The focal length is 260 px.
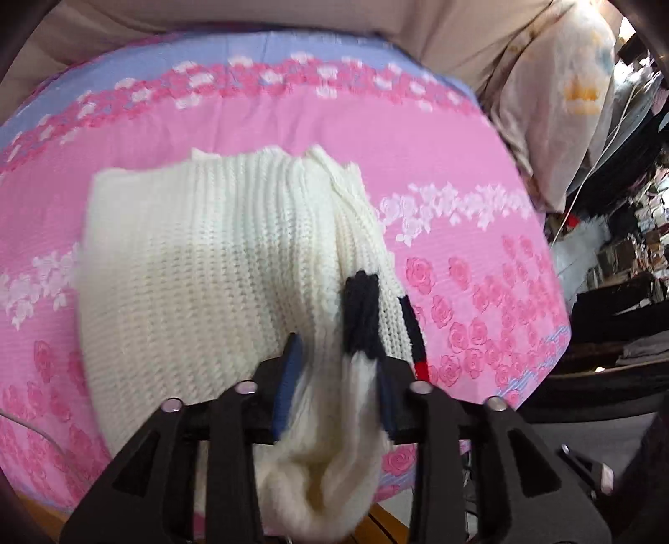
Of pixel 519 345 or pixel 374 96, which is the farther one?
pixel 374 96

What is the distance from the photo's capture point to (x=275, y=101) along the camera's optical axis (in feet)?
0.860

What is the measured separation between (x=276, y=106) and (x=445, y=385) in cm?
35.5

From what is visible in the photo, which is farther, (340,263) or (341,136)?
(341,136)

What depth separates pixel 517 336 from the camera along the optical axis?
264 millimetres

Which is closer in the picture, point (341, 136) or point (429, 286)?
point (429, 286)

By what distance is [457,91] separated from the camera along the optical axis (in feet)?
1.434

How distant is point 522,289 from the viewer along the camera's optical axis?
0.968ft

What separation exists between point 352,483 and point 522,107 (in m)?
0.696

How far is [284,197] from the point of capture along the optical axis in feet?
0.469

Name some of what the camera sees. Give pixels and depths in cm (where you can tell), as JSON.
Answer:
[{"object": "cream pillow", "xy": [556, 96]}, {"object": "pink rose-print bed", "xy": [481, 176], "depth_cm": 34.7}, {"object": "cream knitted sweater", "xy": [201, 268], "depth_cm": 12.5}]

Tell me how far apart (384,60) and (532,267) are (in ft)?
1.537

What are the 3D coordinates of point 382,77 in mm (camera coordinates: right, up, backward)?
(88, 340, -355)

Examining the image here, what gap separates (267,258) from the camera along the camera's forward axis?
0.130m

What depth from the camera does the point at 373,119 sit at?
0.995 ft

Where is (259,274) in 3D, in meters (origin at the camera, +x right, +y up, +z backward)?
(-0.038, -0.002, -0.129)

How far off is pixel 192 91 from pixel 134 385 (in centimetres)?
32.8

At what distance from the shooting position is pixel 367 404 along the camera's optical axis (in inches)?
3.70
